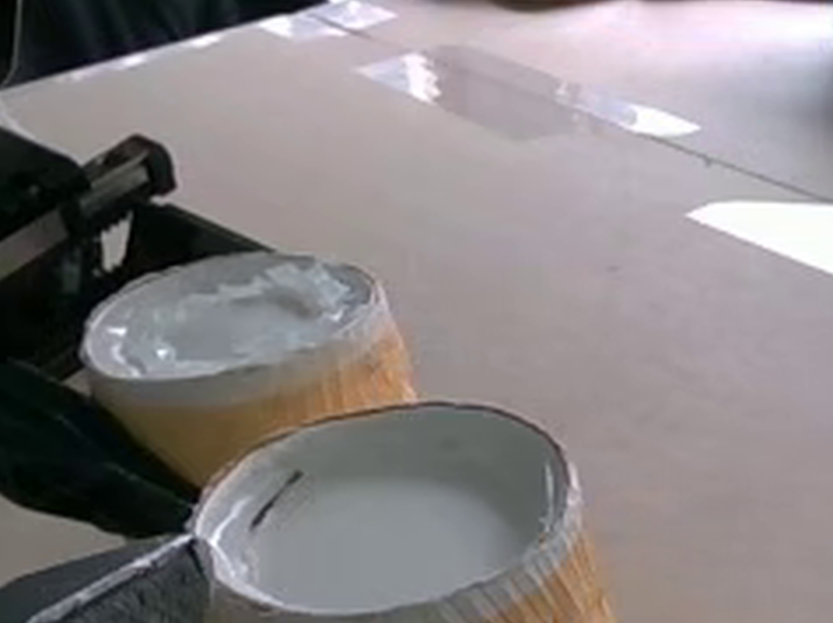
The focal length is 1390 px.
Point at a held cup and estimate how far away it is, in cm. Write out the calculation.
Position in the image: (229, 372)
Endpoints: (111, 408), (381, 293)
Apparent size = √((381 - 111)² + (408 - 293)²) = 293 px
Real size ≈ 5.0 cm
Distance = focal length × real size / apparent size = 1390 × 5.0 / 293 = 23.7 cm
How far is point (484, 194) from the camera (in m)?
0.502
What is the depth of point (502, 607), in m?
0.175
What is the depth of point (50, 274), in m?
0.284
